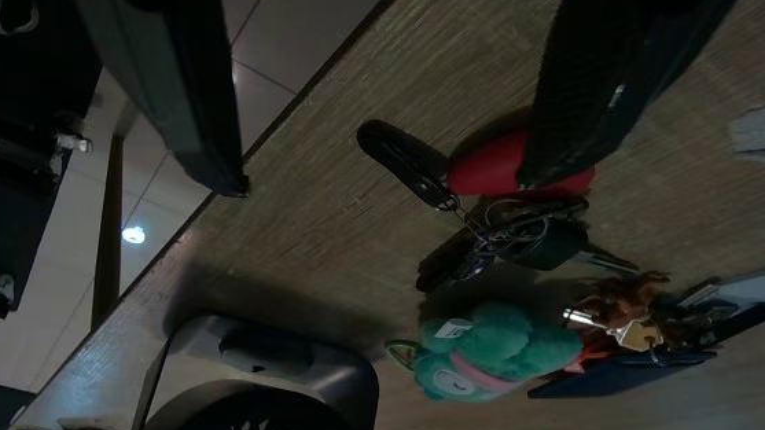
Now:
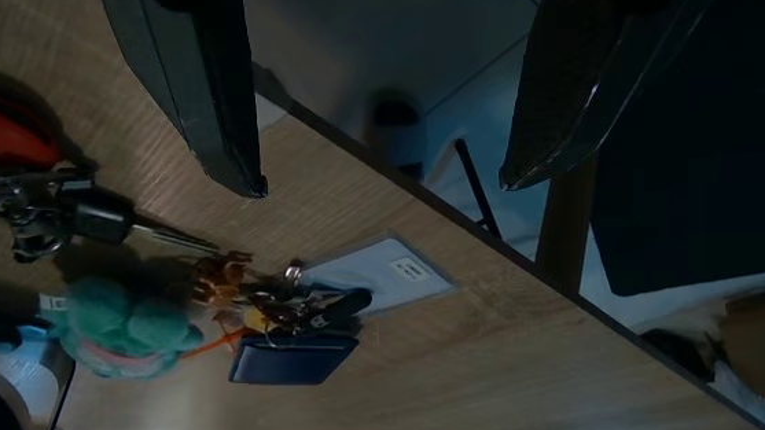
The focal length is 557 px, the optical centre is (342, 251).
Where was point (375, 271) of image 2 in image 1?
out of view
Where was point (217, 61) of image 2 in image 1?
on the gripper
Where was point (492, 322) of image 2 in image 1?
out of view
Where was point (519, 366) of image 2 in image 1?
out of view
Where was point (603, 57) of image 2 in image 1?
on the gripper
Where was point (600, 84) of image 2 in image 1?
on the gripper
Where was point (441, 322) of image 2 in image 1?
out of view
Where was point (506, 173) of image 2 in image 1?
on the gripper
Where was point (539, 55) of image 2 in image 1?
on the gripper
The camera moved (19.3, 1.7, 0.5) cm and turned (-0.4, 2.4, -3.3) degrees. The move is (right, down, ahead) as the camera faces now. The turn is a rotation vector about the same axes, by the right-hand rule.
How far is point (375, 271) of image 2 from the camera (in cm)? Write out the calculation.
In image 1: out of view, so can't triangulate
Depth ≈ 28.2 cm
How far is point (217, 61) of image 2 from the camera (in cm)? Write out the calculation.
In image 1: it moves with the camera, so can't triangulate
Depth ≈ 7.5 cm
